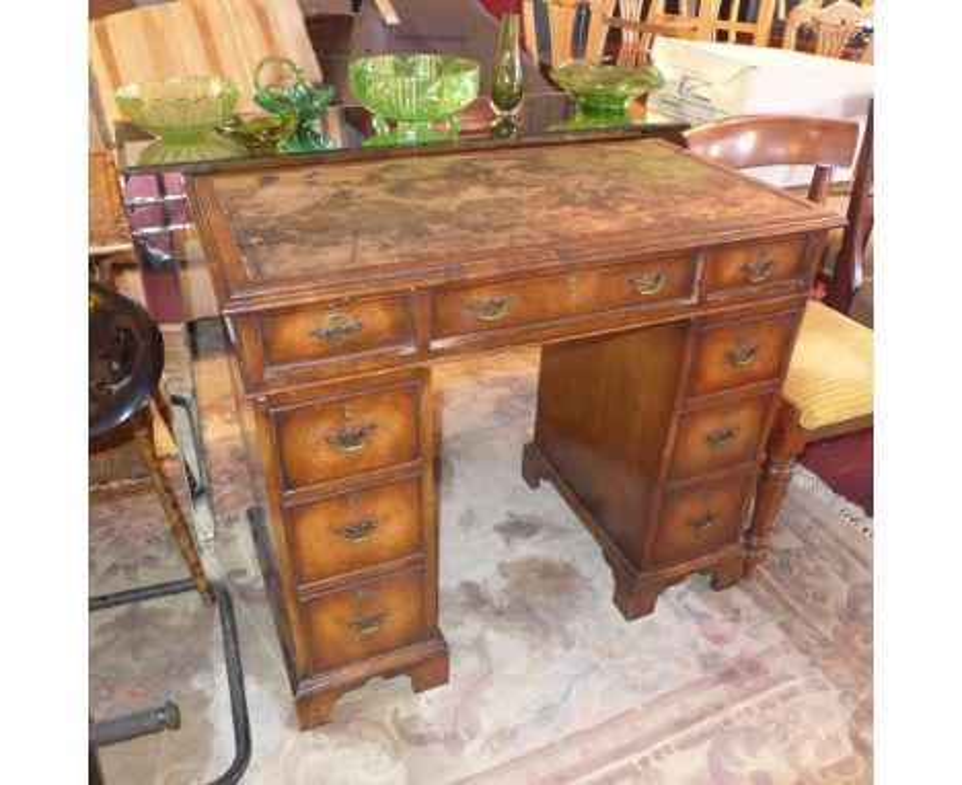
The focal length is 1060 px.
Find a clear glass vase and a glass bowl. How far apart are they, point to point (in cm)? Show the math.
Clear glass vase: at (506, 70), depth ≈ 207.9 cm
Glass bowl: at (416, 91), depth ≈ 194.0 cm
Gap in the image plane ≈ 18.7 cm
Depth gap = 207.9 - 194.0 = 13.9 cm
Distance = √(gap in the image plane² + depth gap²) = √(18.7² + 13.9²) = 23.3 cm
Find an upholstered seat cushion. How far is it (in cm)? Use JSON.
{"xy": [831, 368], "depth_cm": 204.4}
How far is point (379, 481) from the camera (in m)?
1.716
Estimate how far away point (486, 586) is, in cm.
225.1
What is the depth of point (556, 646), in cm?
212.1
